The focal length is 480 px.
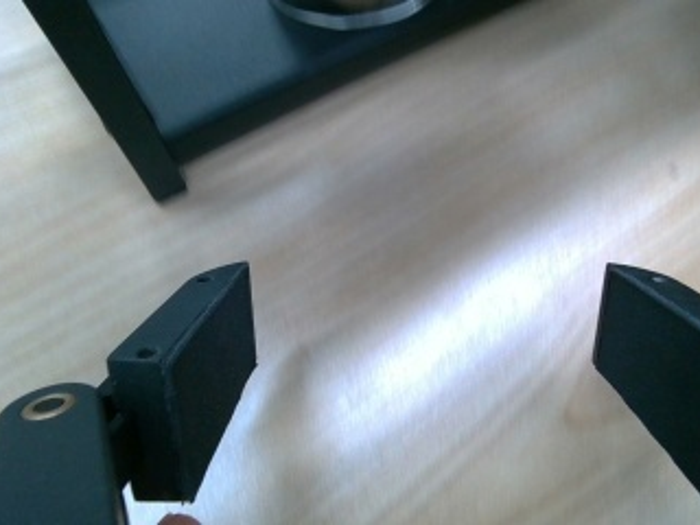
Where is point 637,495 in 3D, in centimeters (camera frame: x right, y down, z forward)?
(8.1, 6.6, 12.7)

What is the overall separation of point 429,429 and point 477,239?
2.87 inches

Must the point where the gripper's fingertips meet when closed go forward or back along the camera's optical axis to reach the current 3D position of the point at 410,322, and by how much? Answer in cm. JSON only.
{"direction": "forward", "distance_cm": 5.0}

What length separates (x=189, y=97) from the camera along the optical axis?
0.213 meters

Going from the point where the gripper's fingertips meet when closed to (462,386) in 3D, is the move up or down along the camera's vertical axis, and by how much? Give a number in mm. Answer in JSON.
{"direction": "down", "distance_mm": 32}

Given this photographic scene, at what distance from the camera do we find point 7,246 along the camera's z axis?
0.642 ft

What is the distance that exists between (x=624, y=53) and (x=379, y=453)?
21.9 centimetres

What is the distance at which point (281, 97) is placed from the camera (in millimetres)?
216

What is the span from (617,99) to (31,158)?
0.869 ft

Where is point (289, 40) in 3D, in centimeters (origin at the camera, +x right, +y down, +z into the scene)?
(-2.8, -10.5, 22.7)

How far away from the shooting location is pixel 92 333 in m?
0.172

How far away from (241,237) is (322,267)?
36 millimetres

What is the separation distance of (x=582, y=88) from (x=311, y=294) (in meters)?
0.159

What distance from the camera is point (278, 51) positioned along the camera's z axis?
22.3cm

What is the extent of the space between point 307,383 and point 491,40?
0.634 ft

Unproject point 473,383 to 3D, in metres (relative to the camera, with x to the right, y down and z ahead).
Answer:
(0.039, 0.039, 0.148)

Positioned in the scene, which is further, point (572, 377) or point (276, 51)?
point (276, 51)

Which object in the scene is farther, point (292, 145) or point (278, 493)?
point (292, 145)

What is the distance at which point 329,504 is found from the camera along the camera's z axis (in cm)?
13.5

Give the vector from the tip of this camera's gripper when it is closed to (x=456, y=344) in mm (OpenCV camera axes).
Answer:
(18, 20, 43)

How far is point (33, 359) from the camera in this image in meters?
0.169

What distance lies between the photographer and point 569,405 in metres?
0.141

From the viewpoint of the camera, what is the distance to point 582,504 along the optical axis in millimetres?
127

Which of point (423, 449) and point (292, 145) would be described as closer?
point (423, 449)

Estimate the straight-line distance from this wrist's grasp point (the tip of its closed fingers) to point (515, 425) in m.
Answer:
0.060
